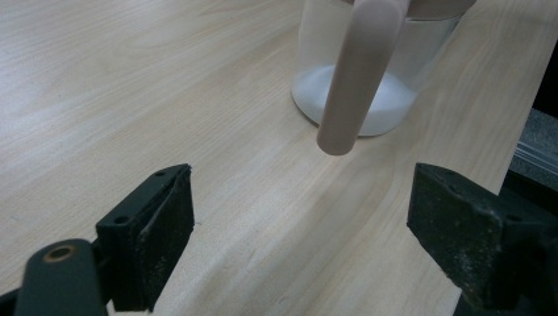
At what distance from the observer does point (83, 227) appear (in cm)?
12.9

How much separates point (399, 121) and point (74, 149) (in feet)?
0.625

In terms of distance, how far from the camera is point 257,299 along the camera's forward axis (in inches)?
4.62

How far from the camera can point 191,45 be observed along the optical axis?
0.222 metres

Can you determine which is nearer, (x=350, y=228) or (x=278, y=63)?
(x=350, y=228)

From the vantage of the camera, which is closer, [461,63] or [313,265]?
[313,265]

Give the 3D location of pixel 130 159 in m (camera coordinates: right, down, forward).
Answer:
(-0.079, 0.001, 0.153)

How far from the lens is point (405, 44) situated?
0.127 m

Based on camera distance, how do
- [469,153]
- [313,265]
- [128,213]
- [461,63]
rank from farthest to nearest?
[461,63], [469,153], [313,265], [128,213]

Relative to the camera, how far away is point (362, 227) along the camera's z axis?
5.57 inches

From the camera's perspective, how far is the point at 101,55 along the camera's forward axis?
0.671ft

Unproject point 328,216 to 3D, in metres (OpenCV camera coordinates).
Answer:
(0.026, 0.030, 0.144)

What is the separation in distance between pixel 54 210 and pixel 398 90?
0.179 metres

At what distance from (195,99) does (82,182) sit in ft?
0.263

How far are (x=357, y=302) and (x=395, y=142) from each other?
0.327 feet

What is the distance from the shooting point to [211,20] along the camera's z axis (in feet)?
0.813

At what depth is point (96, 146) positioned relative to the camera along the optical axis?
0.156m

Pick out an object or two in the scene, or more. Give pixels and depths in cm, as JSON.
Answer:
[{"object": "jar", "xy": [367, 104], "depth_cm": 11.5}]
